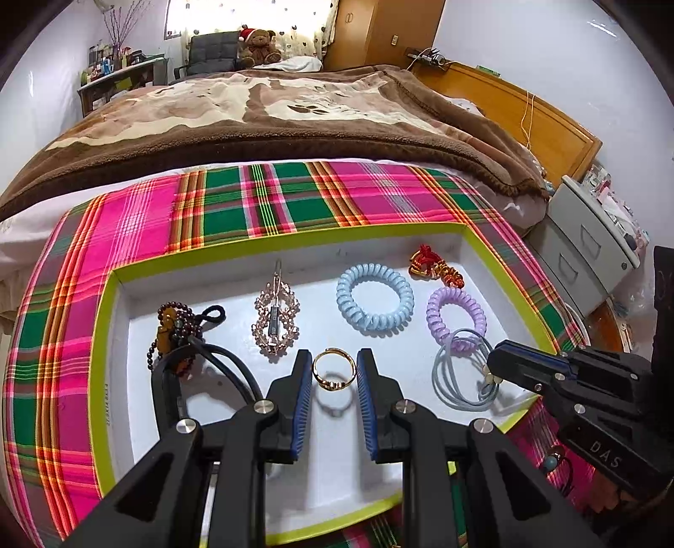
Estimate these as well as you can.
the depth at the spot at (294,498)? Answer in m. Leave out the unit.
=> 0.094
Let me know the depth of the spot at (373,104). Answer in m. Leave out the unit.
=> 0.876
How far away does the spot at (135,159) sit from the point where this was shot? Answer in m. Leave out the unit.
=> 0.280
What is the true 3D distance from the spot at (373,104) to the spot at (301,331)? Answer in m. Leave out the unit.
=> 1.099
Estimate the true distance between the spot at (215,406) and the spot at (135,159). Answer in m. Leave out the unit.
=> 0.401
